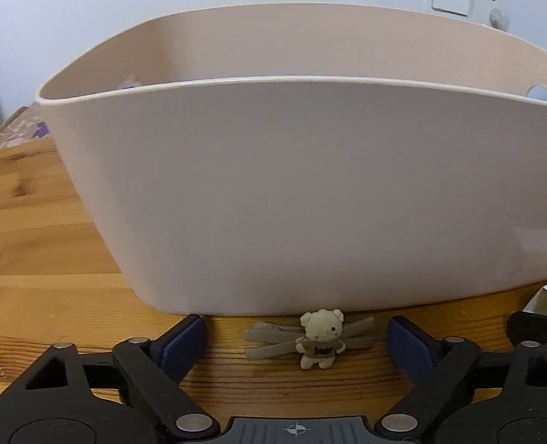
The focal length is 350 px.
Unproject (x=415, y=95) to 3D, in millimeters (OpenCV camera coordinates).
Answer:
(33, -31, 74)

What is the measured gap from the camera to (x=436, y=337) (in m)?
0.150

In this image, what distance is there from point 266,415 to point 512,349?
0.417 feet

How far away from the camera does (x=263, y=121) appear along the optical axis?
0.081 meters

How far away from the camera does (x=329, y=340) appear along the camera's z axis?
0.457ft

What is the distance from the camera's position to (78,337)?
0.159 metres

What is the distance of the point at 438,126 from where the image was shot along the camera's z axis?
0.081 metres

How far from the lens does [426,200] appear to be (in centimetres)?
10.2

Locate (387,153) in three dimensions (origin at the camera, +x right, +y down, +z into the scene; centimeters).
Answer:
(3.0, -1.8, 8.8)

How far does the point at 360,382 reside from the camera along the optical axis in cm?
13.8

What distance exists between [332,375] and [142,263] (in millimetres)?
94

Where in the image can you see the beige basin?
(336, 194)

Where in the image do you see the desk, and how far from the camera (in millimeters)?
(18,287), 185 millimeters

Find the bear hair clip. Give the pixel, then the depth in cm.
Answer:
(312, 340), 14.0 cm

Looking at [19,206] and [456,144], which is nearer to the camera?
[456,144]

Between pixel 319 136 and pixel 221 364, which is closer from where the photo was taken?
pixel 319 136

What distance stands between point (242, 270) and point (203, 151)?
0.183 feet

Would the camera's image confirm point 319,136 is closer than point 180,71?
Yes

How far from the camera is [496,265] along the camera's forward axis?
0.441 ft
